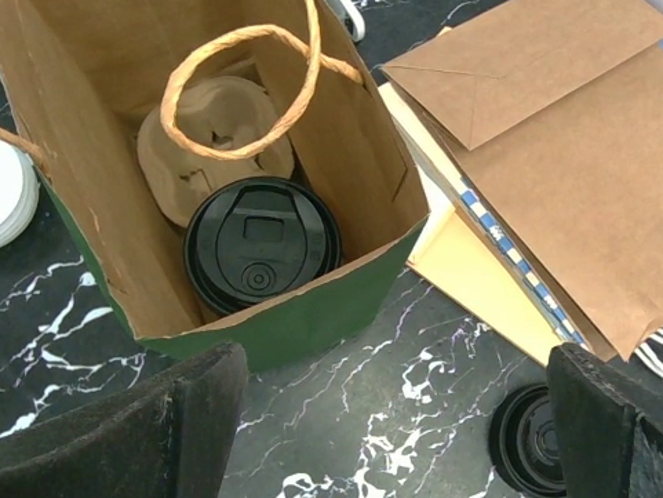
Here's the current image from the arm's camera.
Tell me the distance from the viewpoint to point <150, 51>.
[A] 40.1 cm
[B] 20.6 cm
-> [A] 40.1 cm
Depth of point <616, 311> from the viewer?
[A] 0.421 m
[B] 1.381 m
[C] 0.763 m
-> [A] 0.421 m
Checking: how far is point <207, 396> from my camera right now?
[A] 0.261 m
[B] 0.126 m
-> [B] 0.126 m
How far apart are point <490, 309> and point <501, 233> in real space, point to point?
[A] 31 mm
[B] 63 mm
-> [B] 63 mm
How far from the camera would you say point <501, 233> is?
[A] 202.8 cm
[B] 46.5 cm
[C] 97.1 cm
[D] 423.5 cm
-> [B] 46.5 cm
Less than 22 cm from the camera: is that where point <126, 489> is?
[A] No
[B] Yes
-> [B] Yes
